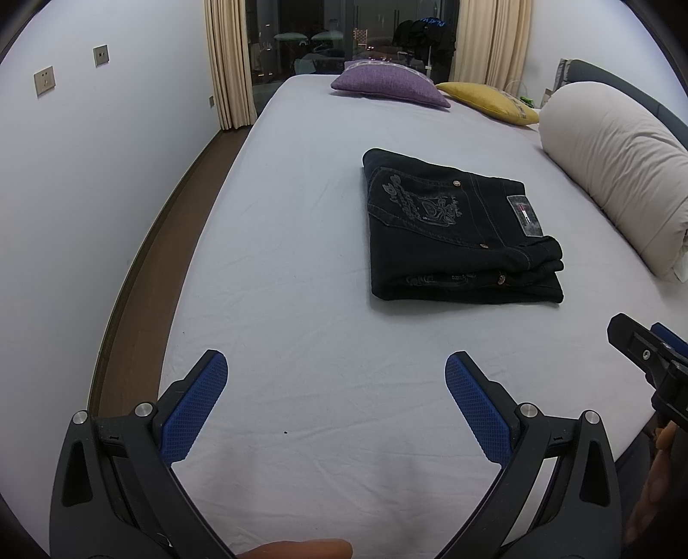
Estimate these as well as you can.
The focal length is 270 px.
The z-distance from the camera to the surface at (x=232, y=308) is 22 cm.
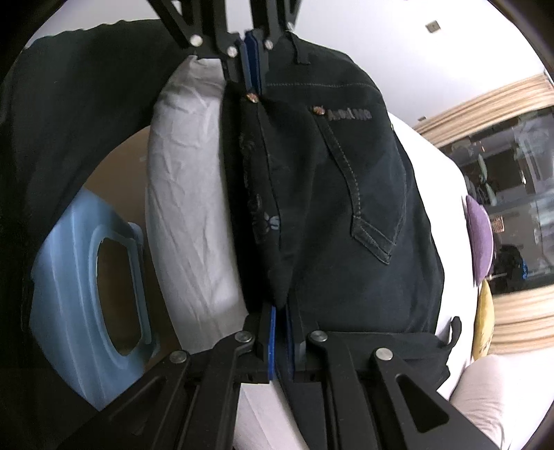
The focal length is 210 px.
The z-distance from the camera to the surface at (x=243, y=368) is 7 cm.
